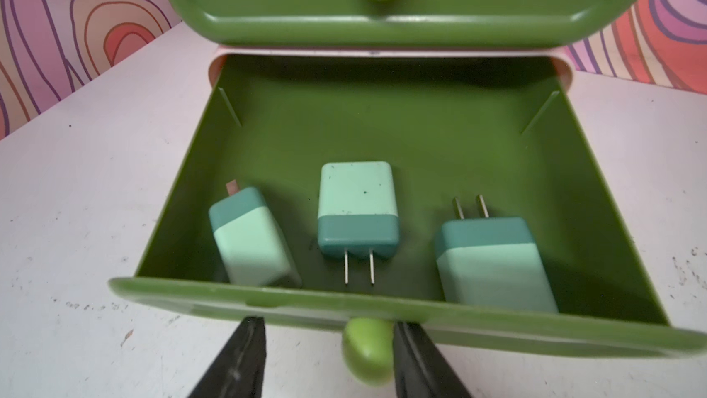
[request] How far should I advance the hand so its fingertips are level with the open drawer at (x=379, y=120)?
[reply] Looks like 10.4 cm.
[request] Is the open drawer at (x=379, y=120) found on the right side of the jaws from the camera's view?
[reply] Yes.
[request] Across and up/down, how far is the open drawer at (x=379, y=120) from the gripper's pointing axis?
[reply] Go 2.6 cm right and 3.9 cm up.
